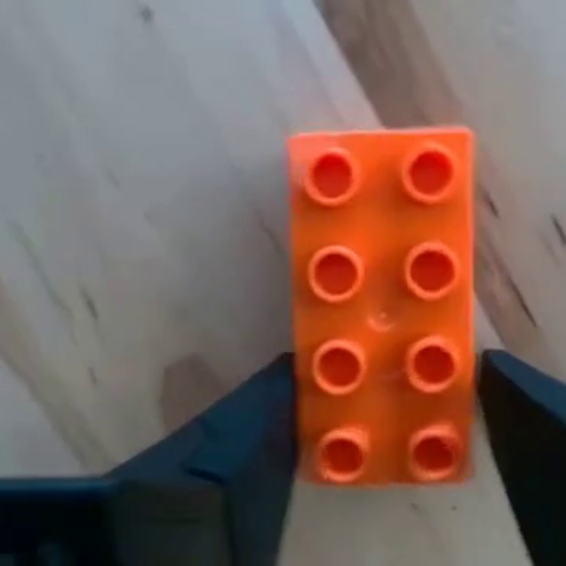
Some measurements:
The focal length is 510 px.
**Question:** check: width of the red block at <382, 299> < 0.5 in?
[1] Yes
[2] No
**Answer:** 2

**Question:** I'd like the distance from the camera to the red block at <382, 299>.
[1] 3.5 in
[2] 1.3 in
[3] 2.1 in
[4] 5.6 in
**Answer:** 1

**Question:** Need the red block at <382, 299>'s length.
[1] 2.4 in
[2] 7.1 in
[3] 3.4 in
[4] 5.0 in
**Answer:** 1

